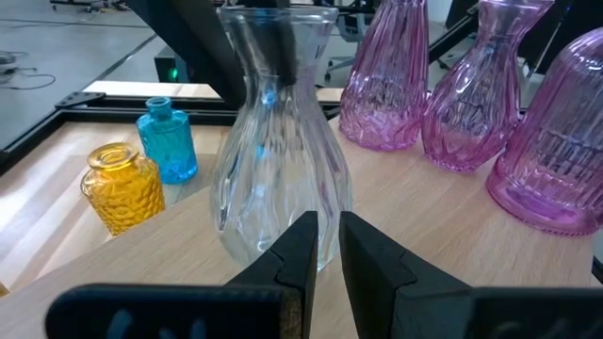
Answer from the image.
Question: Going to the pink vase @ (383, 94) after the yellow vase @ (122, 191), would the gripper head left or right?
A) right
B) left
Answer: A)

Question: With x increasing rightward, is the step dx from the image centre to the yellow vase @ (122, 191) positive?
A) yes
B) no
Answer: B)

